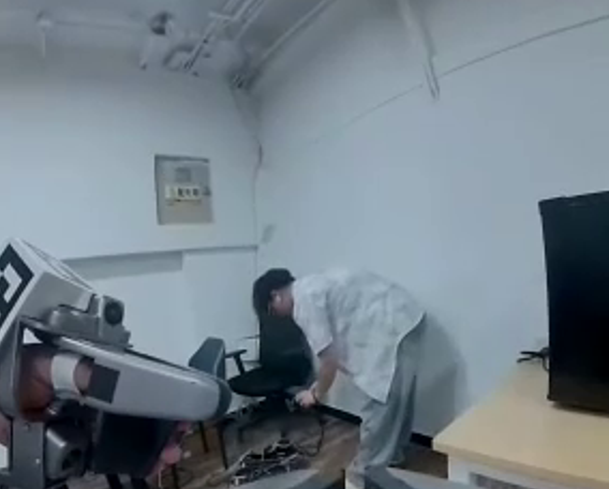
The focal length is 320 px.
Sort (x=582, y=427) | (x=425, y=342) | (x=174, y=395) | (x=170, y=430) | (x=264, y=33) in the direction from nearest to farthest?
(x=174, y=395) → (x=170, y=430) → (x=582, y=427) → (x=425, y=342) → (x=264, y=33)

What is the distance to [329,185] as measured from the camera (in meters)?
2.282

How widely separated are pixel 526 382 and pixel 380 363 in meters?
0.698

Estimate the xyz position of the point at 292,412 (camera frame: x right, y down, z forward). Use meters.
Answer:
(-0.125, 1.349, 2.397)

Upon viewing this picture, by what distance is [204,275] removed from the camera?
2.632 m

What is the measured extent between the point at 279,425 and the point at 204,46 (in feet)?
9.998

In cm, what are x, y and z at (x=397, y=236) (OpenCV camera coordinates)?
(53.3, -5.3, 182.6)

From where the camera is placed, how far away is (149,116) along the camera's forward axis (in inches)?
100.29

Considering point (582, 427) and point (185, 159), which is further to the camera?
point (185, 159)

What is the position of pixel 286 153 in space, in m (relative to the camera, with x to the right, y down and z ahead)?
(-0.155, -0.746, 2.683)

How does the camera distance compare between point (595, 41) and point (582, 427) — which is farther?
point (595, 41)

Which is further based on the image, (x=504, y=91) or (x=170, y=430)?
(x=504, y=91)

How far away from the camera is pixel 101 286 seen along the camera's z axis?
2.187 metres

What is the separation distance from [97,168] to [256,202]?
132.0 cm

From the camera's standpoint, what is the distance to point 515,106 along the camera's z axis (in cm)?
130.6

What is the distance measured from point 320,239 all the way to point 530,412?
188.0cm

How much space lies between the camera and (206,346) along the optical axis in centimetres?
200.9

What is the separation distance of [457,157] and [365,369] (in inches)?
45.46

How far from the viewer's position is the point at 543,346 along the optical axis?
1164mm

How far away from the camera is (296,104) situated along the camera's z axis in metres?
2.580

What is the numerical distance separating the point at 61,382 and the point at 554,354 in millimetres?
803

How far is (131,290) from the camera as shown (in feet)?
7.557

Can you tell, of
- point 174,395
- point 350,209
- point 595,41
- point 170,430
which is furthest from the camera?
point 350,209
